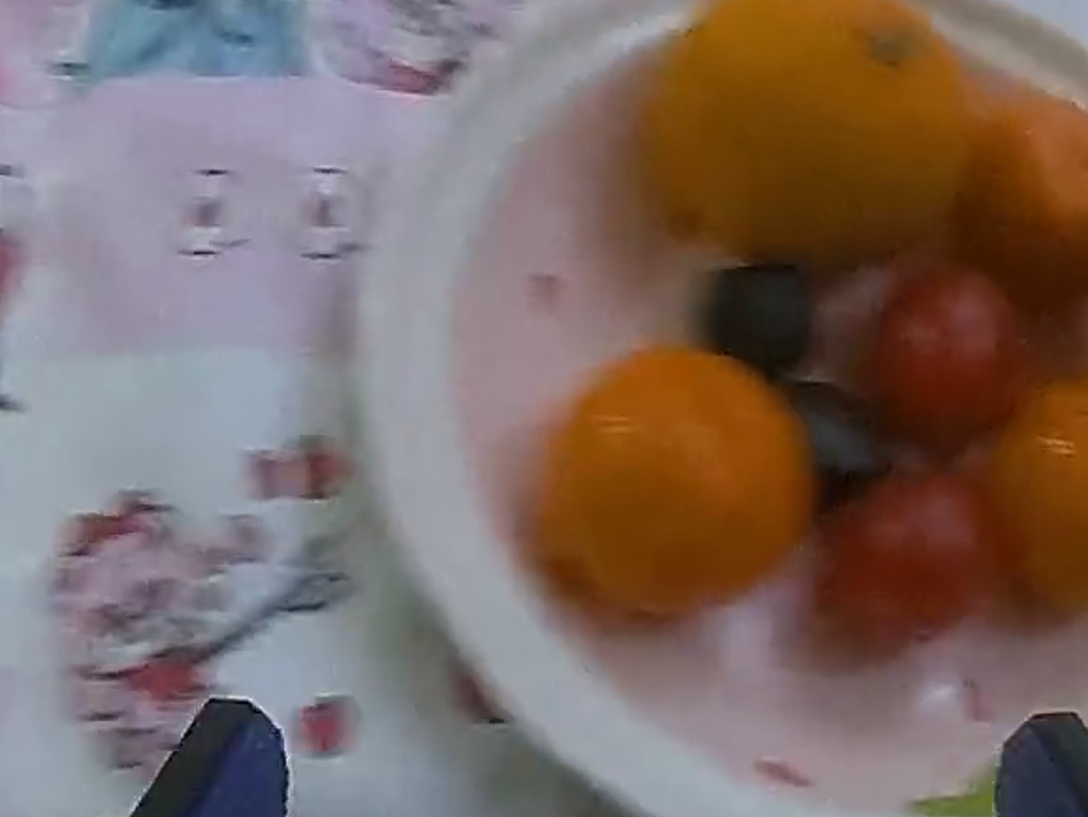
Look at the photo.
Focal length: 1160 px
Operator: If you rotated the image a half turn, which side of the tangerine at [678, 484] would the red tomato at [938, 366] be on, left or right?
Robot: left
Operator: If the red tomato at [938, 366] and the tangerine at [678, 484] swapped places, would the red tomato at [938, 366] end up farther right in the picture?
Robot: no
